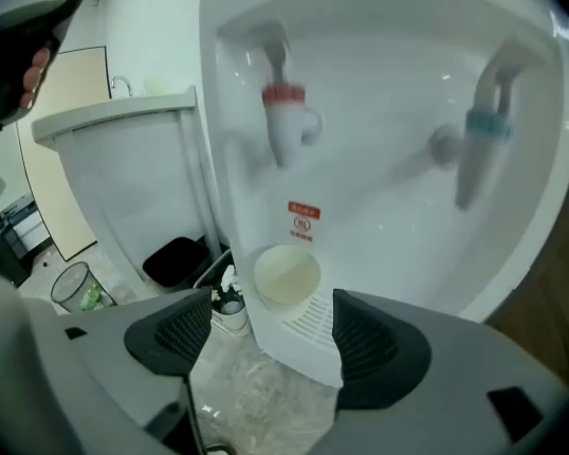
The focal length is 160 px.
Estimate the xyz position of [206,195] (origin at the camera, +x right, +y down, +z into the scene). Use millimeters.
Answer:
(-343, -140, 644)

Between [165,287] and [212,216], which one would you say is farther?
[212,216]

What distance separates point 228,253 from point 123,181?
17.17 inches

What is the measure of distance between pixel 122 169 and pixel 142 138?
0.391 feet

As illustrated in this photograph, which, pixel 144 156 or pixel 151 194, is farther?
pixel 151 194

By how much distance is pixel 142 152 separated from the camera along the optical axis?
0.355 m

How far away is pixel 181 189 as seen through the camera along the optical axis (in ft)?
1.774

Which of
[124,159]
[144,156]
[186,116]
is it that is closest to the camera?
[124,159]

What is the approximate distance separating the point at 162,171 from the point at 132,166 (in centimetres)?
10.8

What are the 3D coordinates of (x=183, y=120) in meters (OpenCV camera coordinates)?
(-0.355, -0.380, 0.426)

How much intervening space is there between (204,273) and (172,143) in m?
0.479

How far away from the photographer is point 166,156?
1.435ft

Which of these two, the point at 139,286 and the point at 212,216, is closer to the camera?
the point at 139,286

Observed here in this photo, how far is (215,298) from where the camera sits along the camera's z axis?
490 mm

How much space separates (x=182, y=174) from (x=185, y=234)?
26.2 centimetres

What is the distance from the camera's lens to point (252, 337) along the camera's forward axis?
510 millimetres

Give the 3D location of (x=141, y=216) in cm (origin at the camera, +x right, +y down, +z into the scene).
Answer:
(-48.3, -2.7, 41.8)

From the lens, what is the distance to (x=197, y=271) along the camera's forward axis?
0.476 metres

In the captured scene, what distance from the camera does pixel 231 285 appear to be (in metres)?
0.528

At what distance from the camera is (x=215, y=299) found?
488mm

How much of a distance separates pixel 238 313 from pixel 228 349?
8.12 inches

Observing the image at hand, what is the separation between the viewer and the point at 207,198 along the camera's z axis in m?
0.654

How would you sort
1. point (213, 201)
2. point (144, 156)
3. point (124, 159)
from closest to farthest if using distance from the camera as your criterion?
1. point (124, 159)
2. point (144, 156)
3. point (213, 201)
